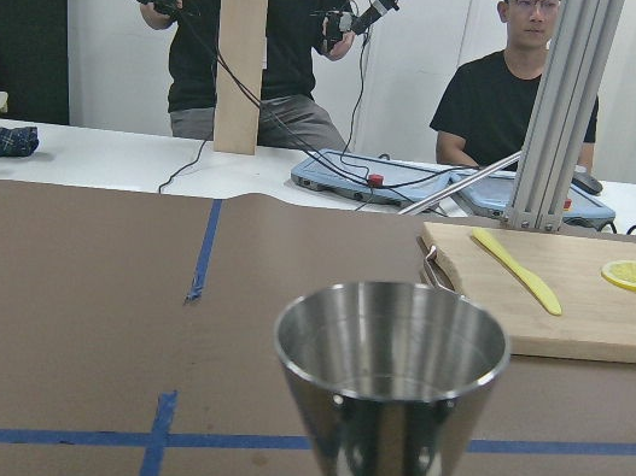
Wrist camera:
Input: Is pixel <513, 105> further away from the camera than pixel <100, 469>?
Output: yes
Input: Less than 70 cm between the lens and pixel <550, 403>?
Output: yes
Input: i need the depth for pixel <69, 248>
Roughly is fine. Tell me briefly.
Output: Looks like 52 cm.
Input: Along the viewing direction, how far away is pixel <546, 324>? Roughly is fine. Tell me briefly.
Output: 45 cm.
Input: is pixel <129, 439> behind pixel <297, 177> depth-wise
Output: no
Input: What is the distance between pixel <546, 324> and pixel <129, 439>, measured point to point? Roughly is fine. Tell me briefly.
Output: Close to 32 cm.
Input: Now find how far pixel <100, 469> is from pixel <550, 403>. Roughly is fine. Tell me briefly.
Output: I'd say 29 cm.
